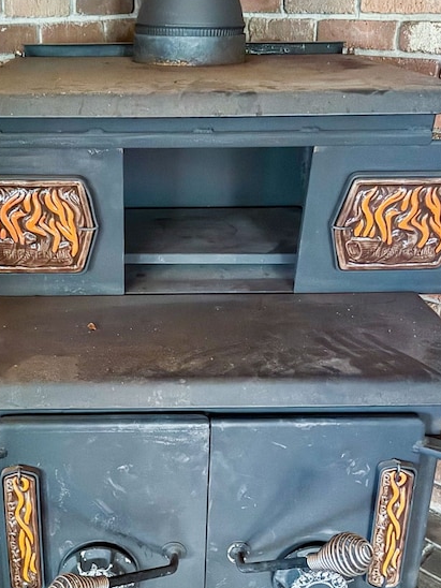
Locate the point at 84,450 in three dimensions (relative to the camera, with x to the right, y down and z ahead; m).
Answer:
(-0.21, 0.23, 1.12)

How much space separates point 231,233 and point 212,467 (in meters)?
0.53

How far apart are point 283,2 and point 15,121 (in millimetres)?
1003

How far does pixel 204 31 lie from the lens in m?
1.42

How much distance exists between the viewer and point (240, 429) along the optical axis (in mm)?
1131

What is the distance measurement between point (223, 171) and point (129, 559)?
814mm

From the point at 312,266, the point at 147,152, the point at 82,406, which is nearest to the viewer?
the point at 82,406

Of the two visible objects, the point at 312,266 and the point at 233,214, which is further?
the point at 233,214

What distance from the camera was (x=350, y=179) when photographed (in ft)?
4.13

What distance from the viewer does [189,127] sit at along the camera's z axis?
1203 millimetres

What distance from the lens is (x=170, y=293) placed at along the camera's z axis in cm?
135

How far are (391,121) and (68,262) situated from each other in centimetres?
57

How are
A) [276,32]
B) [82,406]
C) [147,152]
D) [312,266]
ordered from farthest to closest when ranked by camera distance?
[276,32] → [147,152] → [312,266] → [82,406]

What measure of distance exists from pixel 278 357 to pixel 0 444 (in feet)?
1.42

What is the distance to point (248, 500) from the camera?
1.18 meters

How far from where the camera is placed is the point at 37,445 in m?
1.11

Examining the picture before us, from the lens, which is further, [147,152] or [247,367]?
[147,152]

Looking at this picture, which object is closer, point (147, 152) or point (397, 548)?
point (397, 548)

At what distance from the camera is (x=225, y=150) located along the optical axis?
1.58 metres

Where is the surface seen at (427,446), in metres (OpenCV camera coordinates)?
(0.31, 0.23, 1.13)

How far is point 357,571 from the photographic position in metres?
1.05

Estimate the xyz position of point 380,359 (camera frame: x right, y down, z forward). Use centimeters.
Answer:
(24, 10, 115)

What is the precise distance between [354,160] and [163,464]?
57cm
